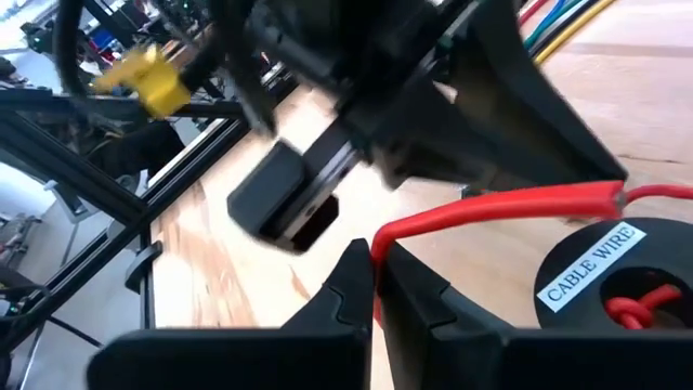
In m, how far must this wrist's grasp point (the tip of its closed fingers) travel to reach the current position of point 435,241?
0.123

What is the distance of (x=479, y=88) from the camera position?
13.9 centimetres

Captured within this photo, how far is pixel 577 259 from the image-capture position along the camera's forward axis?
0.454 feet

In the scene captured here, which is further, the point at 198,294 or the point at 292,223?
the point at 198,294

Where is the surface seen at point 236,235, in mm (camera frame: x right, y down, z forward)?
(-111, 44, 361)

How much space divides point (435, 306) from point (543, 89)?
97 millimetres

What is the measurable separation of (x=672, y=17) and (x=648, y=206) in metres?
0.155

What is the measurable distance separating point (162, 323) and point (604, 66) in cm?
42.0

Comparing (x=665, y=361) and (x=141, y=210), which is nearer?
(x=665, y=361)

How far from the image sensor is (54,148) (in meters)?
0.436

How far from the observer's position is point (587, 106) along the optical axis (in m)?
0.224

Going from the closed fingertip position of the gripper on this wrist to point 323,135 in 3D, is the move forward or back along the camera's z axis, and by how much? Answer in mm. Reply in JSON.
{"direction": "forward", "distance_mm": 30}

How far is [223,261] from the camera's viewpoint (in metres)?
0.343

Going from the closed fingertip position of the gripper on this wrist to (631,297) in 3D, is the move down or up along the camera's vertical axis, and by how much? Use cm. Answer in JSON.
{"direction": "down", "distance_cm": 2.2}

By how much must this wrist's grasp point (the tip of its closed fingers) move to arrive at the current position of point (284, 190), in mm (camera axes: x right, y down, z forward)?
(-31, -19, 9)

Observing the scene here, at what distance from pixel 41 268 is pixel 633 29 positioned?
13.162ft

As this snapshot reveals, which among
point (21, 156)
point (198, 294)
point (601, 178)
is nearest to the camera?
point (601, 178)

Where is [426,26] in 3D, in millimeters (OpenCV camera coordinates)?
(30, -63, 132)

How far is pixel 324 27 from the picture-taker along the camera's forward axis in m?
0.131

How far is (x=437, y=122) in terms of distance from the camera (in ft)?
0.403

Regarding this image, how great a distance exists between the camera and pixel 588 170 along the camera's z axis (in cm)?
12.1

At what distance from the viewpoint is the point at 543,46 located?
0.928 ft

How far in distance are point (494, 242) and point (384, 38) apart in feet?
0.431

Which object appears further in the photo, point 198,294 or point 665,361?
point 198,294

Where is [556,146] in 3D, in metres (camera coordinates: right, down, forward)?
(0.076, -0.016, 0.125)

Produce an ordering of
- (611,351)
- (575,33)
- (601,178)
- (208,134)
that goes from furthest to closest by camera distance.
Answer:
(208,134) > (575,33) > (601,178) > (611,351)

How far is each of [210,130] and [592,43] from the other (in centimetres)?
50.6
